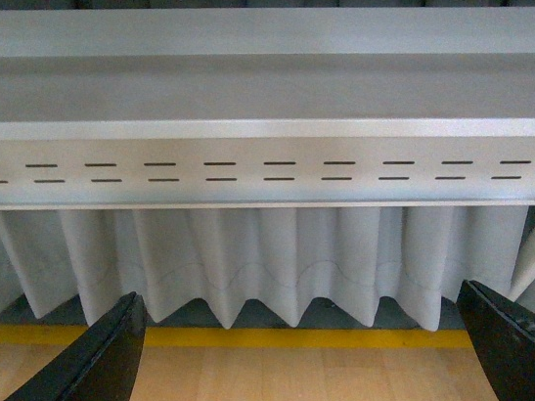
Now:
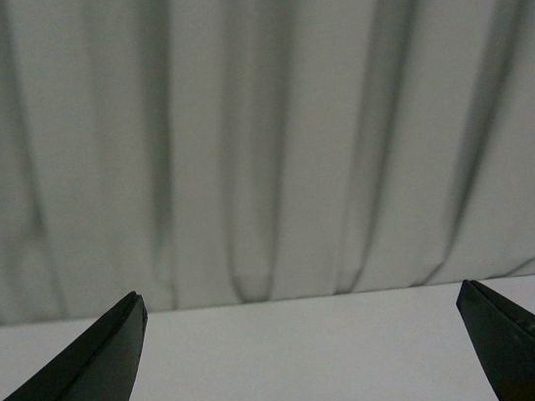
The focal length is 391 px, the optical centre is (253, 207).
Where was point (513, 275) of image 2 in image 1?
out of view
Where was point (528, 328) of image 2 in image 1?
on the gripper
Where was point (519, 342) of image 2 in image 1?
on the gripper
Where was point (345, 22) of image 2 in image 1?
out of view
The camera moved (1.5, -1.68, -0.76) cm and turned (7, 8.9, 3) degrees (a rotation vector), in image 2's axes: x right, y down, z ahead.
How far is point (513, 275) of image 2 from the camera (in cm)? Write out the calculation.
Match in image 1: out of view, so can't triangulate
Depth: about 60.0 cm
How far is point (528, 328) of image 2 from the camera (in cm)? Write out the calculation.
Match in image 1: it moves with the camera, so can't triangulate
Depth: about 7.8 cm
